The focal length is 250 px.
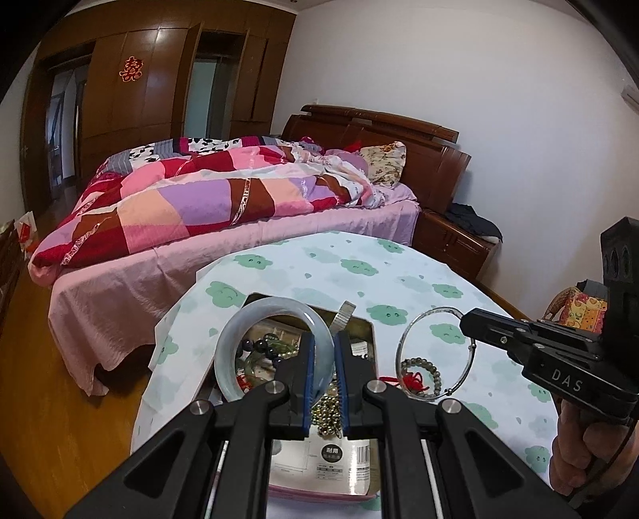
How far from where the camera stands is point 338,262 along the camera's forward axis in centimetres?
45.2

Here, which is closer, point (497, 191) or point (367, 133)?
point (497, 191)

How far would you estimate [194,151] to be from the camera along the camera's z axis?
4.910ft

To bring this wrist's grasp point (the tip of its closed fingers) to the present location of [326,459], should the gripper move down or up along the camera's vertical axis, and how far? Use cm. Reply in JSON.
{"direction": "down", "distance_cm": 12.6}

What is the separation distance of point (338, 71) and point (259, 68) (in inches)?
46.71

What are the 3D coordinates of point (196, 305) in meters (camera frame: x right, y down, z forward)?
(-0.163, 0.039, 0.288)

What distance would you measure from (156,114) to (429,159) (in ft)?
9.519

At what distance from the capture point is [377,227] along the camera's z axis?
1262 mm

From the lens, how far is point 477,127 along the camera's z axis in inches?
50.43

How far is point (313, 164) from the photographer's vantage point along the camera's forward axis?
1419 mm

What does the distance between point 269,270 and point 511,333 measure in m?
0.342

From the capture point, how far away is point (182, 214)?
66.9cm

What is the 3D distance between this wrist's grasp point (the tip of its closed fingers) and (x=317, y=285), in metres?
0.260

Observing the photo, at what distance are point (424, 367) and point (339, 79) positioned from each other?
2814 millimetres

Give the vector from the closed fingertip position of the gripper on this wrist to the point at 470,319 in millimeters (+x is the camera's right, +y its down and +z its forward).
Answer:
(108, -2, 23)

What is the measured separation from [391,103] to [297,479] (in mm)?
2388

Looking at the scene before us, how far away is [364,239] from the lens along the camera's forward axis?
0.537 m

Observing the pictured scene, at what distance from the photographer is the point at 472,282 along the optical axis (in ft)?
4.360

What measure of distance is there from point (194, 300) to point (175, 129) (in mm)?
2961

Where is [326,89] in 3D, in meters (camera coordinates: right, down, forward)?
(0.048, -2.081, 2.173)

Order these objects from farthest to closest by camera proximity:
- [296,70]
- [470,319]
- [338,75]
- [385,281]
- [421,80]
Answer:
1. [296,70]
2. [338,75]
3. [421,80]
4. [385,281]
5. [470,319]

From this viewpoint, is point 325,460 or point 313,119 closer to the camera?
point 325,460

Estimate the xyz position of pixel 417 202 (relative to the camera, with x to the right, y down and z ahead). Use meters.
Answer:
(0.647, -0.495, 1.538)

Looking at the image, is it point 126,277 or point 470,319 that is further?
point 126,277

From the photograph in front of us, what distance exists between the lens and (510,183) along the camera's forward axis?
1.247 meters

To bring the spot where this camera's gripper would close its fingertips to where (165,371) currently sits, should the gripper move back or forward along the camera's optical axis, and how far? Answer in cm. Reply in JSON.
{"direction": "forward", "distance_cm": 7.6}

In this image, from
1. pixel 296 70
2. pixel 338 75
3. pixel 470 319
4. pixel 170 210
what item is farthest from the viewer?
pixel 296 70
